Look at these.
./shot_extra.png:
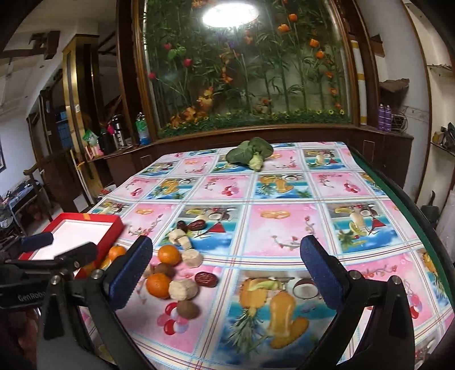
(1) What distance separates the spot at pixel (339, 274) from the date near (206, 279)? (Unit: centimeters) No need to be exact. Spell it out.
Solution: sixteen centimetres
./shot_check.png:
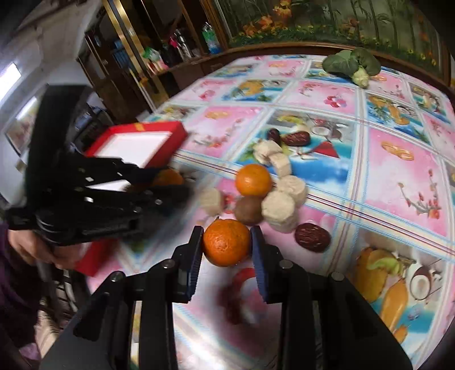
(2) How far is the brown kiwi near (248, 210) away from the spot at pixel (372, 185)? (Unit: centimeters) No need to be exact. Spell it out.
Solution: twelve centimetres
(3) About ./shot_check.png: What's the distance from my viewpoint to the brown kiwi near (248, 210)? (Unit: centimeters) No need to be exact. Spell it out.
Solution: thirteen centimetres
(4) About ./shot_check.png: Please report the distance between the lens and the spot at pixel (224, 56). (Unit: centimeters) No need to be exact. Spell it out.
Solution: one hundred sixteen centimetres
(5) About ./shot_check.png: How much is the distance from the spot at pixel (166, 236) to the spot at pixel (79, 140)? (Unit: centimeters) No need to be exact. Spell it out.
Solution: three hundred eighty-seven centimetres
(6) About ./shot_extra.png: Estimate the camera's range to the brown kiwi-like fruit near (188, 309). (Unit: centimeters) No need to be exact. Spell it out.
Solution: fifteen centimetres
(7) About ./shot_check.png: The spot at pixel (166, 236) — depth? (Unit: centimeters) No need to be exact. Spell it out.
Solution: sixteen centimetres
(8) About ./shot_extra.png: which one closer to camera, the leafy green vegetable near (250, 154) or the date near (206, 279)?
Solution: the date
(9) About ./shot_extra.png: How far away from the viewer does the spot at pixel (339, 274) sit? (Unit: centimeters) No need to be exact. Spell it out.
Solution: six centimetres
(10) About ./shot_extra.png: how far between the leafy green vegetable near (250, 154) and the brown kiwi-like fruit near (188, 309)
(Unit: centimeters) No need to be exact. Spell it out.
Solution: forty-one centimetres
